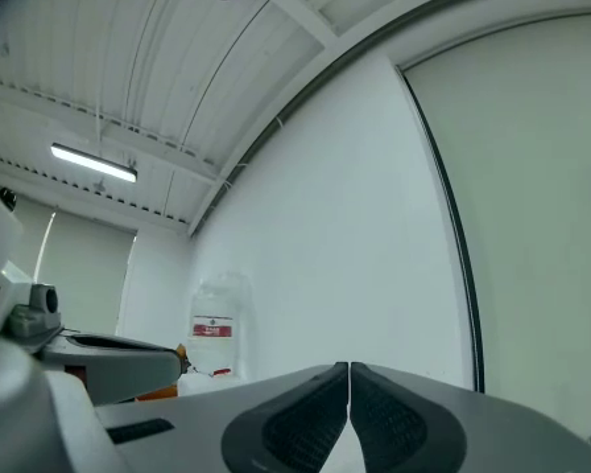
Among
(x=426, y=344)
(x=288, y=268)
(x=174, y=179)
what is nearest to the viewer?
(x=426, y=344)

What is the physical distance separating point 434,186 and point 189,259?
429.5 centimetres

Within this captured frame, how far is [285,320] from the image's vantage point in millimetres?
750

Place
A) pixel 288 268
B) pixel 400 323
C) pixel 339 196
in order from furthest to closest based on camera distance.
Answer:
pixel 288 268 → pixel 339 196 → pixel 400 323

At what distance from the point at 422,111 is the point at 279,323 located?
3.755ft

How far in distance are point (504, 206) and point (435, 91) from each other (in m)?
0.714

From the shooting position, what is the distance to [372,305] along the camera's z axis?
0.458 meters

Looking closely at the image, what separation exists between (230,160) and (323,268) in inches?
75.39

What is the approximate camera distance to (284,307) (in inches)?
30.81

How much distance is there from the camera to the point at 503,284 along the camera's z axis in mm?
320

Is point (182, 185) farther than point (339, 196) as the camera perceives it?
Yes

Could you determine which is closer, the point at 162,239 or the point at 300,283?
the point at 300,283

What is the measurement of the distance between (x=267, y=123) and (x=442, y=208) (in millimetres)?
1687

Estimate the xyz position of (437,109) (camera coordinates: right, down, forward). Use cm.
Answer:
(58.5, -60.1, 67.9)

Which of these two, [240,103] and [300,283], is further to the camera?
[240,103]

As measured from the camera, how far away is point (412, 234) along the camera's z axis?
0.435 metres

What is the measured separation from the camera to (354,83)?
1.005m

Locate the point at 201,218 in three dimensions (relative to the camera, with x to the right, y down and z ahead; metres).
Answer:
(-1.586, -0.316, 3.380)

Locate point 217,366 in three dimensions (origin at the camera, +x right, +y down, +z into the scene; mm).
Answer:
(-441, 649, 915)

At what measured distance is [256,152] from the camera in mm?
2074

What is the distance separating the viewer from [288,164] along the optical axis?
1249 millimetres

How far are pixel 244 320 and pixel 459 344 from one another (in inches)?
40.40

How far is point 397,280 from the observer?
42.5cm
